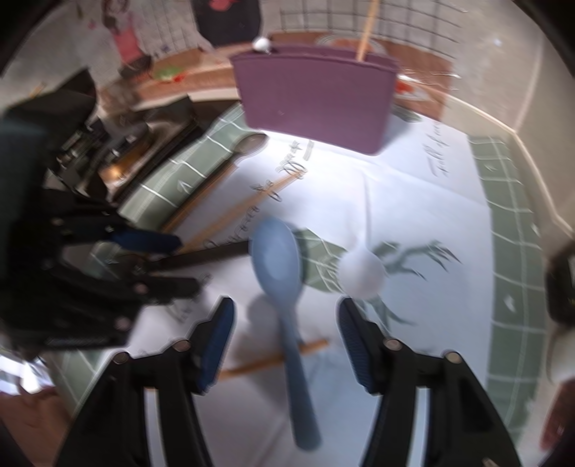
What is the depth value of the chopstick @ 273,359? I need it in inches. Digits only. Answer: 5.0
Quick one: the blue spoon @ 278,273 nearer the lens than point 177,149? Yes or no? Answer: Yes.
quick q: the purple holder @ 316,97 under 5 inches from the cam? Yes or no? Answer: No.
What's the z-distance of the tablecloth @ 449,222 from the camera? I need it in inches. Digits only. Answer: 6.6
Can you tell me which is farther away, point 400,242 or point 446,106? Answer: point 446,106
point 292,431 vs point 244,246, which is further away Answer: point 244,246
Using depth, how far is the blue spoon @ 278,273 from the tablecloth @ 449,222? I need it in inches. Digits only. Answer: 6.6
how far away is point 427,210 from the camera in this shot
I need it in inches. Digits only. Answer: 6.9
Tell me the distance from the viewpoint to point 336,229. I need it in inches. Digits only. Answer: 6.9
